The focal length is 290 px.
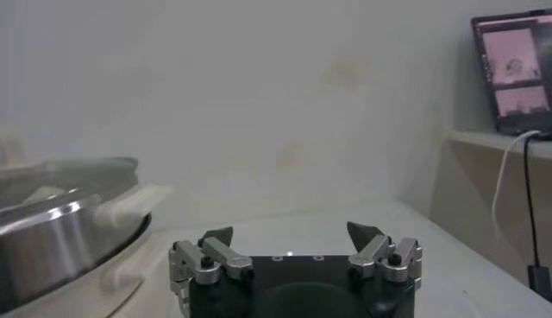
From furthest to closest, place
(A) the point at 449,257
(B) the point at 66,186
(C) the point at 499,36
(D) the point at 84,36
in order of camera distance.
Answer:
(C) the point at 499,36
(D) the point at 84,36
(A) the point at 449,257
(B) the point at 66,186

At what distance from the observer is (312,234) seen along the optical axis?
0.585 metres

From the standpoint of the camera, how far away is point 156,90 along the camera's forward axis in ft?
1.994

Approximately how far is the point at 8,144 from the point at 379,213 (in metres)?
0.830

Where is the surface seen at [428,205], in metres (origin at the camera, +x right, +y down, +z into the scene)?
(0.399, 0.109, 0.752)

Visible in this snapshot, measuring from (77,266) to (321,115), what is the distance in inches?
21.32

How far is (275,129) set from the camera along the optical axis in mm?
657

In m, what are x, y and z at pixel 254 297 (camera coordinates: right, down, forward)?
(-0.011, 0.061, 0.130)

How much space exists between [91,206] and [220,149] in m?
0.401

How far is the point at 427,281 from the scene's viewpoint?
415mm

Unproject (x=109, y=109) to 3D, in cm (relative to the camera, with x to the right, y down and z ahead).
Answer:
(-36.4, -11.8, 60.6)

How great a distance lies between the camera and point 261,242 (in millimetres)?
574

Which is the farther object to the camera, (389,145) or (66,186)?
(389,145)

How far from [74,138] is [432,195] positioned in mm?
875

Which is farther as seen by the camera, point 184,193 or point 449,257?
point 184,193

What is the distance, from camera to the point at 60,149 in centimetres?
61.5

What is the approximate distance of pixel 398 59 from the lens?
0.660 metres

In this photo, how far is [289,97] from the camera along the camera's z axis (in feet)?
2.119

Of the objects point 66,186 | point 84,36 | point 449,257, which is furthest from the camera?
point 84,36

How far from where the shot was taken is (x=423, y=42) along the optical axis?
25.97 inches

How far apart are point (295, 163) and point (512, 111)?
0.502 m

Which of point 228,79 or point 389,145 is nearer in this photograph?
point 228,79

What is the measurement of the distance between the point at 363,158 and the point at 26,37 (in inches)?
30.10
